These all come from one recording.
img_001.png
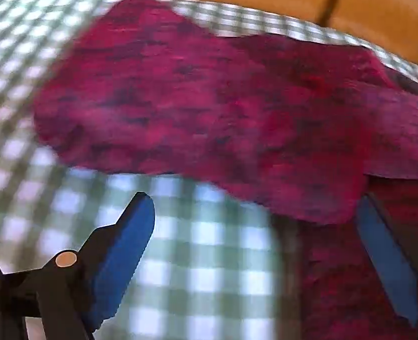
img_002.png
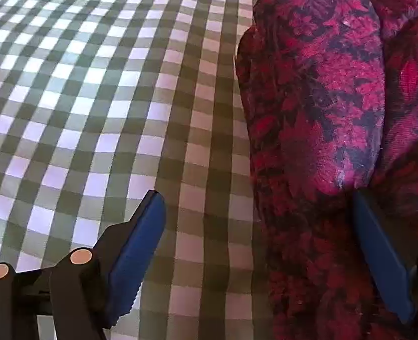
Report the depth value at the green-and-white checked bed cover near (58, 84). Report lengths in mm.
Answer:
219
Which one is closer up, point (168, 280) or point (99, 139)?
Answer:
point (168, 280)
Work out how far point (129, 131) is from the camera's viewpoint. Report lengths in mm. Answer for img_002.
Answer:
204
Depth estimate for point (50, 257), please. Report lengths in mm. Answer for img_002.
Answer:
154
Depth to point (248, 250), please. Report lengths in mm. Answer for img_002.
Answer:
172
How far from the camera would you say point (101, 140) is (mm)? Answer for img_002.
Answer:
198
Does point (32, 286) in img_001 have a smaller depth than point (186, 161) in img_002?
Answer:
yes
